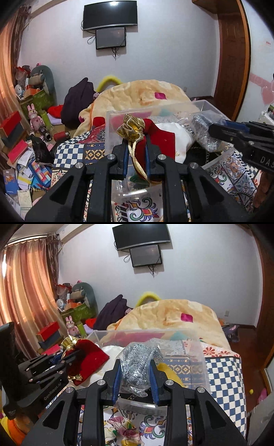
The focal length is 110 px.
Input: Range to the surface at (65, 308)?
Output: 136.1 centimetres
Input: am i right that the surface at (167, 261) is further from camera than the surface at (159, 352)
Yes or no?
Output: yes
Input: does the surface at (178, 332) sit further than 9 centimetres away from the lens
Yes or no?
Output: yes
